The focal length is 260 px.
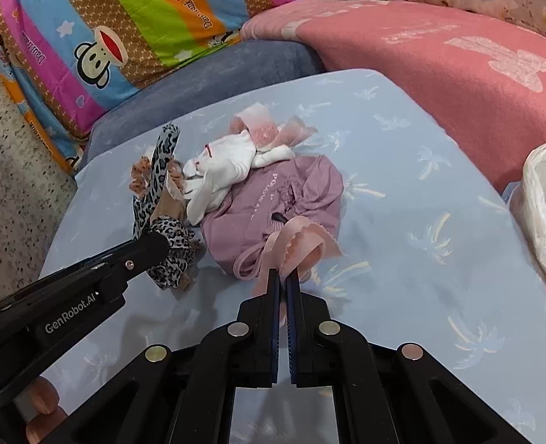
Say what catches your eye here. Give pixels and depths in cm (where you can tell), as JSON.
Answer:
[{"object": "pink blanket", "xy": [473, 65], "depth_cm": 26.3}, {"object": "striped monkey-print pillow", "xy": [113, 6]}, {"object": "mauve drawstring pouch", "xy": [278, 201], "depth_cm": 20.4}, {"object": "pink fabric scrap", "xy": [299, 239], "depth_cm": 12.3}]

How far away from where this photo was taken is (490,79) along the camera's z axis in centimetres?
24.3

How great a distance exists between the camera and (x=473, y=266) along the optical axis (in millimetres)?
159

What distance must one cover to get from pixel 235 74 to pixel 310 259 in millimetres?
643

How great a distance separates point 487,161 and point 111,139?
31.79 inches

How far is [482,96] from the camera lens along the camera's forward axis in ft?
0.876

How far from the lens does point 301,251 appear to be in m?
0.122

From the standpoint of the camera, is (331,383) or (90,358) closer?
(331,383)

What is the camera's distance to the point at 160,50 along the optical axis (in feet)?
2.374

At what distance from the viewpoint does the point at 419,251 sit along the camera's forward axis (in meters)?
0.184

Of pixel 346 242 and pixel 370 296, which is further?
pixel 346 242

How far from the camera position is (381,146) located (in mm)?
267

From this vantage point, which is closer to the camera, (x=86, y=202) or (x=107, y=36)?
(x=86, y=202)

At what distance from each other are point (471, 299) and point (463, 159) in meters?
0.160

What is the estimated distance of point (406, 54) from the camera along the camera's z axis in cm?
35.5

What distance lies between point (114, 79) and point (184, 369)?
3.211ft

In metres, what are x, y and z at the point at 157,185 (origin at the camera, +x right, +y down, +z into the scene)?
(-0.062, -0.019, 0.130)

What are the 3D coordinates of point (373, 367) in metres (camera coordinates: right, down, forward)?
(0.027, 0.040, 0.060)
